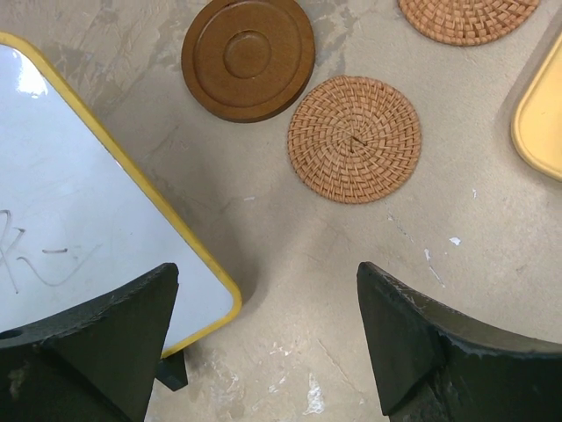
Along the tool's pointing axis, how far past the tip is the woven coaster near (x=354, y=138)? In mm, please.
133 mm.
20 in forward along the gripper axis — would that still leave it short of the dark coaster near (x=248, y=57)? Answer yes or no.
No.
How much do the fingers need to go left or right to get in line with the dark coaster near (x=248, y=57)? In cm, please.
2.0 cm left.
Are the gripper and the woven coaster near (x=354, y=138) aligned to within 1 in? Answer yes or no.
No.
